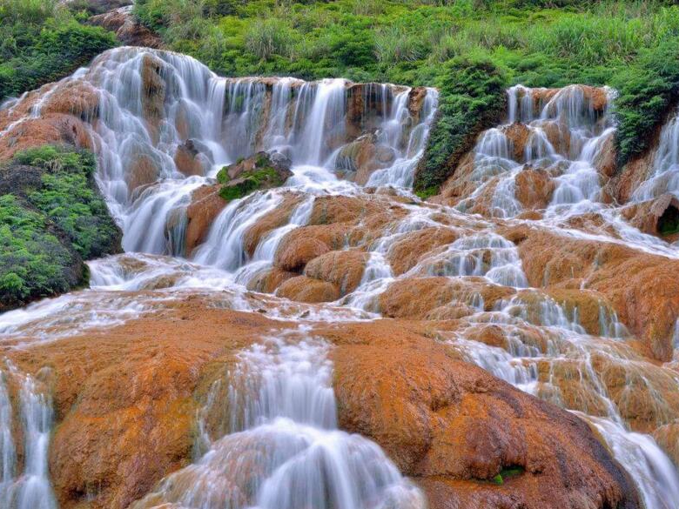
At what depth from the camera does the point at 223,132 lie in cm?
2017

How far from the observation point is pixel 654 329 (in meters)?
7.77

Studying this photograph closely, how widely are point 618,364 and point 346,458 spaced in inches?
143

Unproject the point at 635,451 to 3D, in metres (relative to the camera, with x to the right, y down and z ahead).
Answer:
(2.83, 1.88, 5.81)

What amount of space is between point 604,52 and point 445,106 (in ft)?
21.3

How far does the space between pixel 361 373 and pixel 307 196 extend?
8.47m

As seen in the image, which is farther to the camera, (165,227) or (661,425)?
(165,227)

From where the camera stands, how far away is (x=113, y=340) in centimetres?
659

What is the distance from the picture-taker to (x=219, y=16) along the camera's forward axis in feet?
95.8

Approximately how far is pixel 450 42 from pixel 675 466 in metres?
19.2

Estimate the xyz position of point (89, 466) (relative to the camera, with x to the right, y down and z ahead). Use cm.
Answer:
(-203, 173, 505)

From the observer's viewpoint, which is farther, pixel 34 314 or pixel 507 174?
pixel 507 174

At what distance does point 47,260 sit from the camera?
33.7ft

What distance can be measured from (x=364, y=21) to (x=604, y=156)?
613 inches

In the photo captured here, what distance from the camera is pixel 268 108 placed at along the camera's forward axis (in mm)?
20019

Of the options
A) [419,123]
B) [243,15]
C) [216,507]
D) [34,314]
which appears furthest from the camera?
[243,15]

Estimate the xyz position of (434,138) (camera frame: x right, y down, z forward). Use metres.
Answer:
(2.60, -3.15, 16.67)

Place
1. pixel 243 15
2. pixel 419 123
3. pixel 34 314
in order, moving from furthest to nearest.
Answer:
pixel 243 15
pixel 419 123
pixel 34 314

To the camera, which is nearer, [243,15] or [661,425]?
[661,425]

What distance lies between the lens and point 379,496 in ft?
16.1

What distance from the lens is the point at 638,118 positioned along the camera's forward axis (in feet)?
44.5

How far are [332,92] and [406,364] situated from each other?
584 inches

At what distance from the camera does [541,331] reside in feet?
25.4
